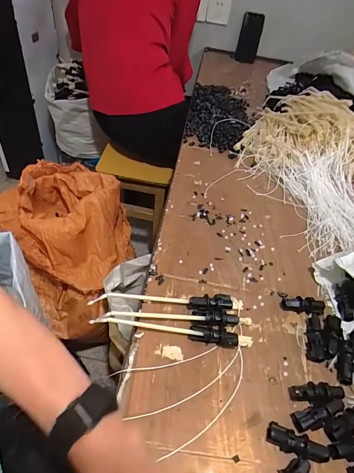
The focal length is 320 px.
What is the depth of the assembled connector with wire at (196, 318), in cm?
45.1
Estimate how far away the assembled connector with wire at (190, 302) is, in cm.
46.6
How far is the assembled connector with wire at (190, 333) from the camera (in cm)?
43.9
